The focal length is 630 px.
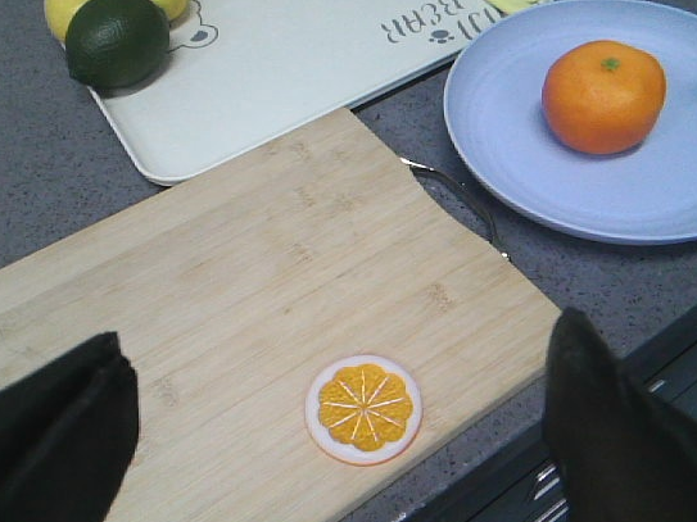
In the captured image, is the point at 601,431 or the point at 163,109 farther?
the point at 163,109

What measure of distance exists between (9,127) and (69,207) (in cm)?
11.7

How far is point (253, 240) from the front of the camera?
39.2cm

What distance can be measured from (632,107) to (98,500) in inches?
15.38

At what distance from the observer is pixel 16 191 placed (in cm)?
45.7

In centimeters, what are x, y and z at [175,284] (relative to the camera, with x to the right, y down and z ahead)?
(-10.3, 1.4, 37.6)

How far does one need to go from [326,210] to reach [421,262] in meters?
0.073

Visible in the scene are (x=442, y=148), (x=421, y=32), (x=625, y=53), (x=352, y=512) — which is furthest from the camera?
(x=421, y=32)

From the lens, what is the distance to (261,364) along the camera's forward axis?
340 millimetres

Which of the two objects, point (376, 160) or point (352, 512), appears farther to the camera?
point (376, 160)

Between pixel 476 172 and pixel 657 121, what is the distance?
0.493 ft

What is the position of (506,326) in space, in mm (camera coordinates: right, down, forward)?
(86, 35, 342)

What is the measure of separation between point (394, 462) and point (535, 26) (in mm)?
355

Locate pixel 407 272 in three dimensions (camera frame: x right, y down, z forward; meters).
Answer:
(0.035, 0.007, 0.368)

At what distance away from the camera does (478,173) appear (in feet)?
1.301

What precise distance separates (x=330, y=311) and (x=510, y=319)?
9.9cm

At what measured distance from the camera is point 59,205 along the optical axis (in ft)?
1.460

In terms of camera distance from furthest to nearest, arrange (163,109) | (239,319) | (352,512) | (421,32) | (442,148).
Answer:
(421,32) > (163,109) > (442,148) > (239,319) > (352,512)

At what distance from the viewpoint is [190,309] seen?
365 millimetres

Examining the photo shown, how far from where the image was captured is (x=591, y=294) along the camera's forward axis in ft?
1.198

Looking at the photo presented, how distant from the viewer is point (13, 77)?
0.543 meters

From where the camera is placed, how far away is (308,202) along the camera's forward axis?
40.8 centimetres

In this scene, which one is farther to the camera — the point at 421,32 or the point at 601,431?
the point at 421,32
